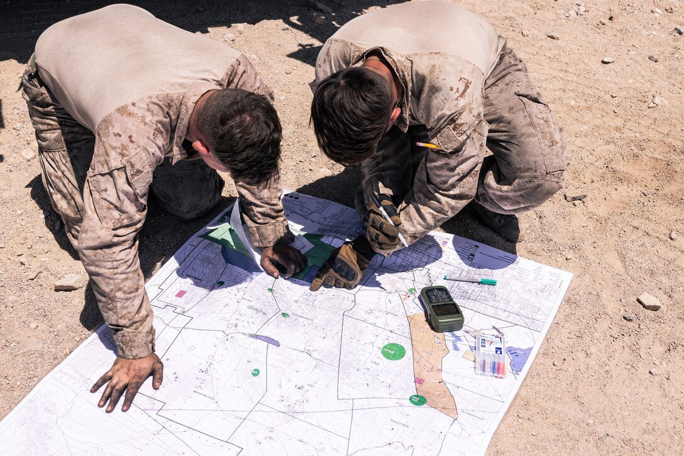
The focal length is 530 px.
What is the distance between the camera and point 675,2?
191 inches

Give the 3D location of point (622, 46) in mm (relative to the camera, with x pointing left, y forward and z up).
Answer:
(-2273, 4312, 1474)

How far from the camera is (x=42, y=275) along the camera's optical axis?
99.7 inches

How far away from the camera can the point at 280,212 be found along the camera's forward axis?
95.4 inches

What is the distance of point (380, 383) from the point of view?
6.54 ft

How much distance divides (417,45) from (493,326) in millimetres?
1175

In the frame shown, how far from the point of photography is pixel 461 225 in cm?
282

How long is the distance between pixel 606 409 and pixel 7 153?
3.41 m

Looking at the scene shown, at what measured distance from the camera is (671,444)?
191cm

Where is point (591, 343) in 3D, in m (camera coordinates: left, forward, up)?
(-1.05, 2.24, -0.48)

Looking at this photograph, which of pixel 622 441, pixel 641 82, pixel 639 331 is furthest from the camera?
pixel 641 82

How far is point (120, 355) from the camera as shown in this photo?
76.9 inches

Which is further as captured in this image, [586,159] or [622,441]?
[586,159]

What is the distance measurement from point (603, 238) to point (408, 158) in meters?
1.10

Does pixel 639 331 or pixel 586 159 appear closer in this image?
pixel 639 331

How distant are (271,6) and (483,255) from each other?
11.2 feet

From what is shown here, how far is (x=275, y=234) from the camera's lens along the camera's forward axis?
7.99 ft

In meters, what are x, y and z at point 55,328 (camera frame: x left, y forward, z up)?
(1.24, 2.29, -0.43)

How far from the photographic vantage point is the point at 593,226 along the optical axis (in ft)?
9.19

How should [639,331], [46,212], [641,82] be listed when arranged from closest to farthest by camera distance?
[639,331] < [46,212] < [641,82]

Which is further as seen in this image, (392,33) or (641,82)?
(641,82)

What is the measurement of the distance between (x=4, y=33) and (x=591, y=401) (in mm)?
4791

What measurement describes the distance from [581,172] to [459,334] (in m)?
1.54
